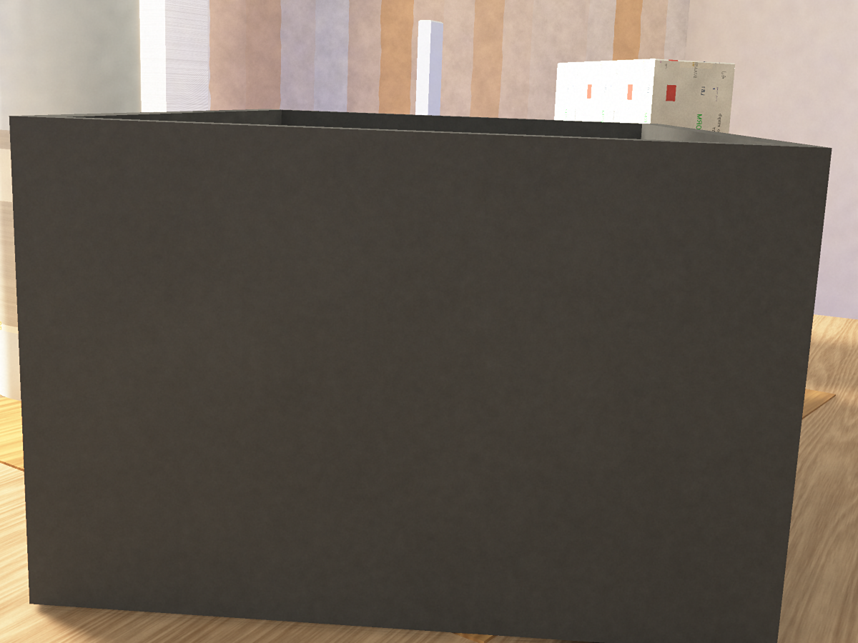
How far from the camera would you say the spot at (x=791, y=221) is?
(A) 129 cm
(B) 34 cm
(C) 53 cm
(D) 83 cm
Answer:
B
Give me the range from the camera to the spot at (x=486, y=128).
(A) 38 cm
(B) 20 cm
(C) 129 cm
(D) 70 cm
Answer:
D
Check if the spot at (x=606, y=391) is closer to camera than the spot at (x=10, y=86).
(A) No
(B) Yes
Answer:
B
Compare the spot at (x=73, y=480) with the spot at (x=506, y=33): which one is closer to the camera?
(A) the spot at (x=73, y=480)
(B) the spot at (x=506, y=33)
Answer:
A
